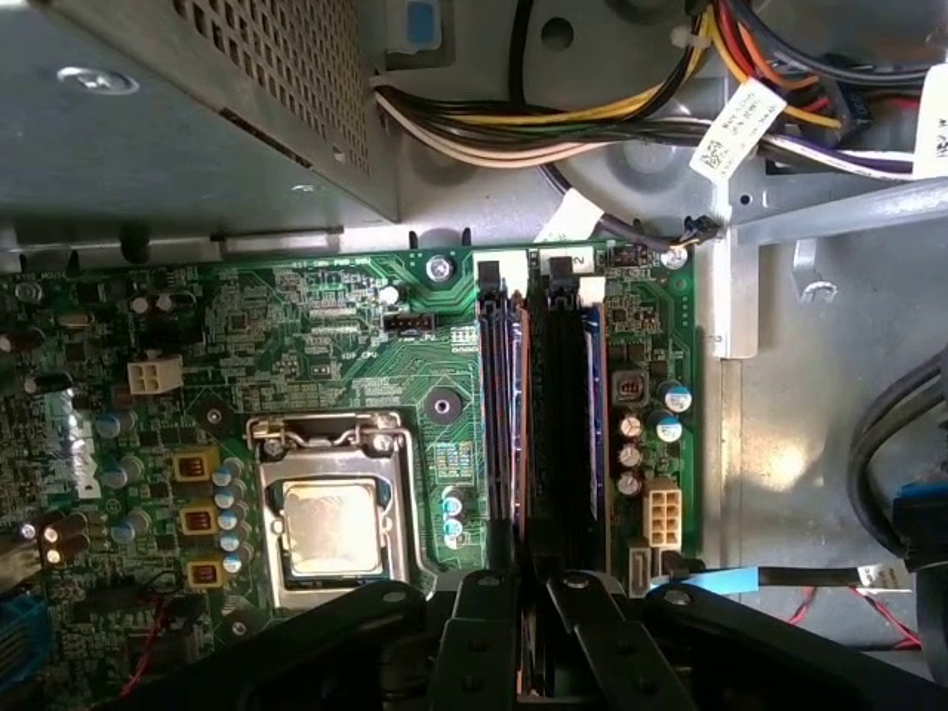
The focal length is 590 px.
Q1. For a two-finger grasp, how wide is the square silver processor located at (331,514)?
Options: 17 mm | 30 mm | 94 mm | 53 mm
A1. 30 mm

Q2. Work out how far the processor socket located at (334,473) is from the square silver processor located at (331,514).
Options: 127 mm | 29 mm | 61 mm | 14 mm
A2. 14 mm

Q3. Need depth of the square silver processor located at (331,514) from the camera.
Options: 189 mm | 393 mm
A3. 189 mm

